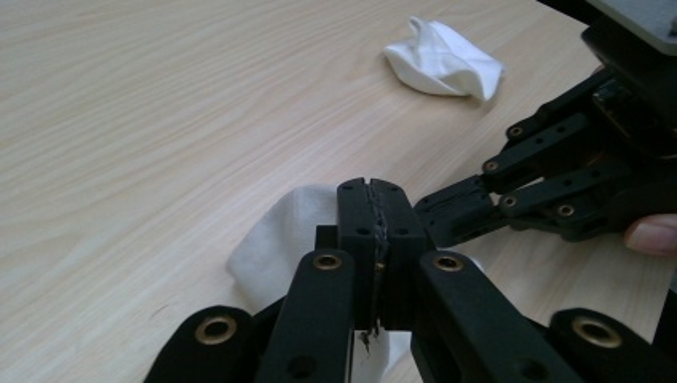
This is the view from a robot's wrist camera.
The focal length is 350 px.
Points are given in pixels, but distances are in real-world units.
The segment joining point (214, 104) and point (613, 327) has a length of nine inches.
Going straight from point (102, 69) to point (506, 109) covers twelve inches.
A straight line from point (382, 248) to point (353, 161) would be six inches long.
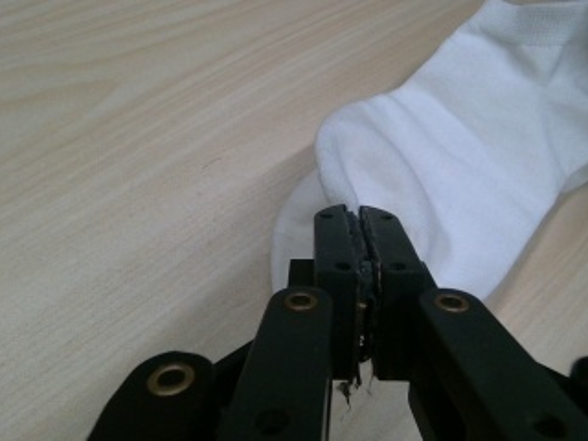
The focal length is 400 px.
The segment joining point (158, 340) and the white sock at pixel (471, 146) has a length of five inches.
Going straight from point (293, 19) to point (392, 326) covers eight inches.
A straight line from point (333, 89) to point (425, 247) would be four inches long.
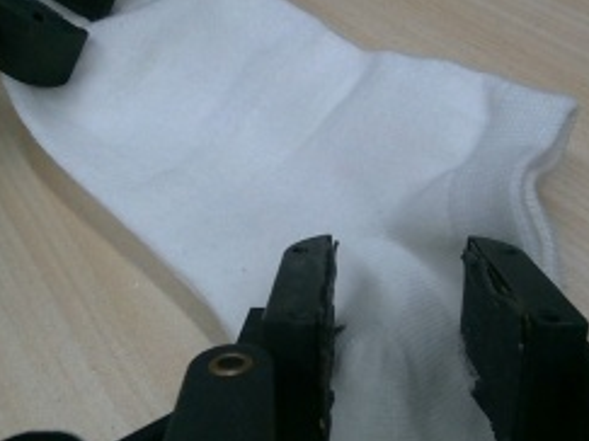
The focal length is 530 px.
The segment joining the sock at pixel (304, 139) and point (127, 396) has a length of three inches.
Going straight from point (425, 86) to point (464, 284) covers two inches.
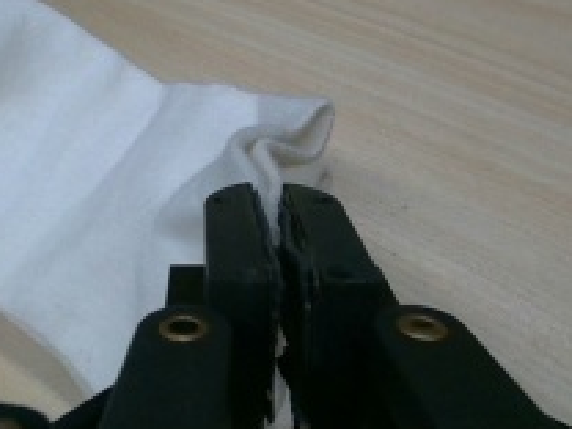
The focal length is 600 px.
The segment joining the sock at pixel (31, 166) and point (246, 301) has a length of five inches.
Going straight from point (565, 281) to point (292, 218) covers four inches.
